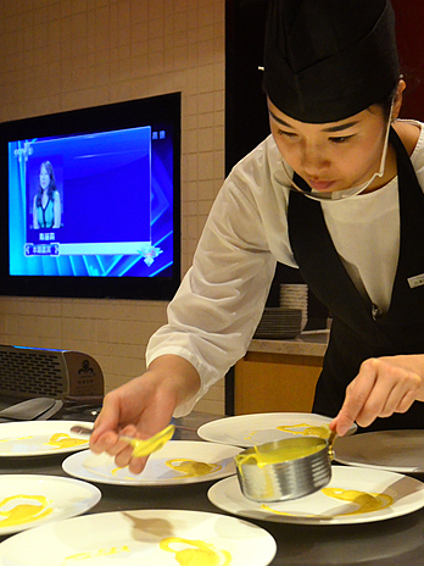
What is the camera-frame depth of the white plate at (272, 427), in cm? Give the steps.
Edges: (198, 436), (331, 421)
True size across the view: about 24.9 cm
Size in pixels = sqrt((331 - 198)^2 + (436 - 421)^2) = 134 px
Focal length: about 760 px
Distance from the camera = focal length * true size / size in pixels = 760 * 24.9 / 134 = 141.2 cm
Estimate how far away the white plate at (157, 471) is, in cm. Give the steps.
Edges: (61, 463), (241, 451)
True size across the view: about 26.8 cm
Size in pixels = sqrt((241 - 61)^2 + (463 - 451)^2) = 180 px
Distance from the camera = focal length * true size / size in pixels = 760 * 26.8 / 180 = 113.2 cm
